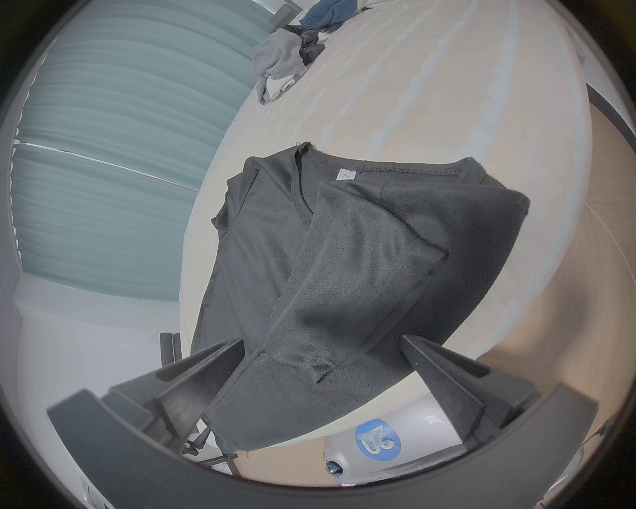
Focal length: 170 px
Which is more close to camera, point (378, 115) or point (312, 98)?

point (378, 115)

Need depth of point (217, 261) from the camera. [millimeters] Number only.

334

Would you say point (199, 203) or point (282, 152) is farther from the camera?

point (199, 203)

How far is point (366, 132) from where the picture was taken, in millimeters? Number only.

140

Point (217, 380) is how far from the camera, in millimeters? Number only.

62

